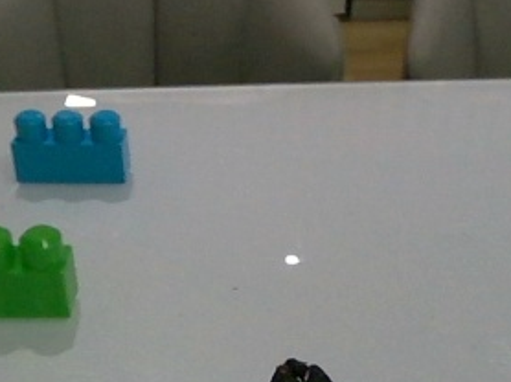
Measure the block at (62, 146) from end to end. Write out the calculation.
Actual size: about 9.9 cm
Edge pixels: (11, 146), (127, 146)
Apparent size = 127 - 11 = 116 px
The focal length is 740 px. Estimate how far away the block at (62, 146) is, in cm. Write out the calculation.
Distance = focal length * actual size / apparent size = 740 * 9.9 / 116 = 63.2 cm
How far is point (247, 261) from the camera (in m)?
0.545
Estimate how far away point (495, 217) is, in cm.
59.2
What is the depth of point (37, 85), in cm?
98.0
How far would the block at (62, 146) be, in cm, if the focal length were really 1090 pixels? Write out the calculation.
Distance = focal length * actual size / apparent size = 1090 * 9.9 / 116 = 93.0 cm
